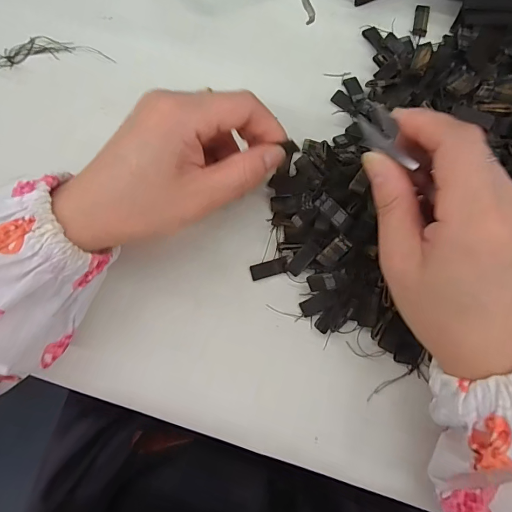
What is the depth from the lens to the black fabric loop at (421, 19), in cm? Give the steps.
Edge pixels: (423, 5), (418, 37)
True size across the view: about 2.4 cm
Apparent size = sqrt((423 - 418)^2 + (37 - 5)^2) = 32 px
Focal length: about 380 px
Depth = focal length * true size / apparent size = 380 * 2.4 / 32 = 28.5 cm
